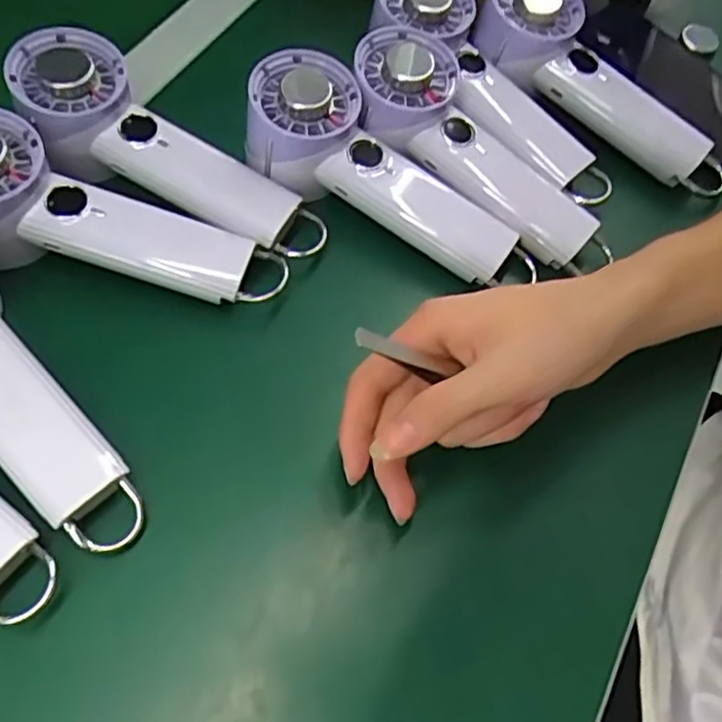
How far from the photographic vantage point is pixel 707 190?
1.487ft

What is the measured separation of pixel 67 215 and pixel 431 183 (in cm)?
20.4

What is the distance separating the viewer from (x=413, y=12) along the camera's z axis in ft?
1.463

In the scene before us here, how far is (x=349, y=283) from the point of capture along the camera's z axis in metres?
0.411

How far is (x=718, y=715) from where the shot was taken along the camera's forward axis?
377 millimetres

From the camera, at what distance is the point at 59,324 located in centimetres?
38.0

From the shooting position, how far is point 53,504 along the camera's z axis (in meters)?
0.314

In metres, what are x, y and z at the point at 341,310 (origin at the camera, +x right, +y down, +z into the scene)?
(-0.011, -0.029, 0.402)

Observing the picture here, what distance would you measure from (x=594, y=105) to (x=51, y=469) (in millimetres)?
391

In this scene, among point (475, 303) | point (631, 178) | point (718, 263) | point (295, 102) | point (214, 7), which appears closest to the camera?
point (475, 303)

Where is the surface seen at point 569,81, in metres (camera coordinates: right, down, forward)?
(0.138, -0.185, 0.458)

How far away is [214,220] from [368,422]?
15.8 cm

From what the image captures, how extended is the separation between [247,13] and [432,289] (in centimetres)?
29.6

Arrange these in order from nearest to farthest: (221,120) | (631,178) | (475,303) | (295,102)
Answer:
1. (475,303)
2. (295,102)
3. (631,178)
4. (221,120)

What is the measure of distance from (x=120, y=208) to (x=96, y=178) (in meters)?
0.048

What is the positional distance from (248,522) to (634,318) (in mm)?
217

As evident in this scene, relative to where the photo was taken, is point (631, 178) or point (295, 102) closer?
point (295, 102)

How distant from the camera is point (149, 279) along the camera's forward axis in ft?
1.240

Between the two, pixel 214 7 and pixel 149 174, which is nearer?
pixel 149 174

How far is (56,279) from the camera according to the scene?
386 mm

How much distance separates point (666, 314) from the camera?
0.331 m

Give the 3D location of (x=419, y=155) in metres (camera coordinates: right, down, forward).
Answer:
(0.036, -0.124, 0.417)
